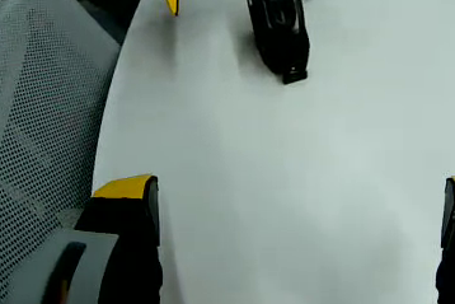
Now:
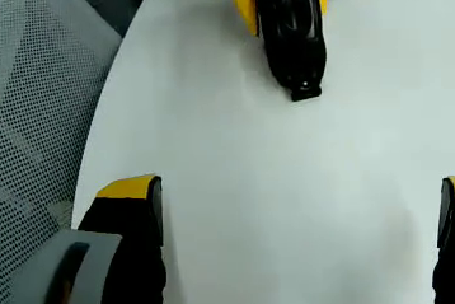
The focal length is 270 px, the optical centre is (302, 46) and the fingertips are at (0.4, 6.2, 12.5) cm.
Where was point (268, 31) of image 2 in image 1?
[259, 24]
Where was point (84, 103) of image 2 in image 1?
[89, 109]
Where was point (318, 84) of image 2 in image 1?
[304, 68]
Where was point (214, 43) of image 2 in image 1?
[208, 43]
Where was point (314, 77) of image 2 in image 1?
[300, 63]
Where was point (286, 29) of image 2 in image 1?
[275, 23]
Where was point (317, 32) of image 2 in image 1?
[300, 25]
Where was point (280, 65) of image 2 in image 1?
[270, 53]
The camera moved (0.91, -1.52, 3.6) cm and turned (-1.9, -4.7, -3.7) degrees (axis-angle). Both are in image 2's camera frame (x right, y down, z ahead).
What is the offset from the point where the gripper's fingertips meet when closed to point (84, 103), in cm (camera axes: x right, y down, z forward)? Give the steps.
Same point in image 1: (89, 109)
Lens distortion: too large to triangulate
Depth ≈ 21.4 cm
Right of the camera ≈ -23.2 cm
Down from the camera ≈ 6.1 cm
From the fingertips = (right, down, depth) - fingertips = (-23.2, 6.1, 21.4) - (0.4, 6.2, 12.5) = (-23.6, -0.1, 8.9) cm
If I closed now, would that point be between the fingertips? no
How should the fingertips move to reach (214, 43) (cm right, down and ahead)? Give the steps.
Same point in image 1: (208, 43)
Lens distortion: small
With the camera's turn undone = (208, 43) rotated by (1.9, 4.7, 3.7) degrees = (233, 29)
Shift in x = 233 - 214 = 19 px
Pixels from centre = 233 - 302 = -69 px
Depth = (focal length × move right - pixels from centre × move ahead) / shift = (270 × 0.91 - (-69) × 3.6) / 19 = (245.7 - (-248.4)) / 19 = 494.1 / 19 = 26.0 cm
Right of the camera ≈ -8.8 cm
Down from the camera ≈ -0.3 cm
From the fingertips = (right, down, depth) - fingertips = (-8.8, -0.3, 26.0) - (0.4, 6.2, 12.5) = (-9.2, -6.5, 13.5) cm
If I closed now, would that point be between the fingertips? no
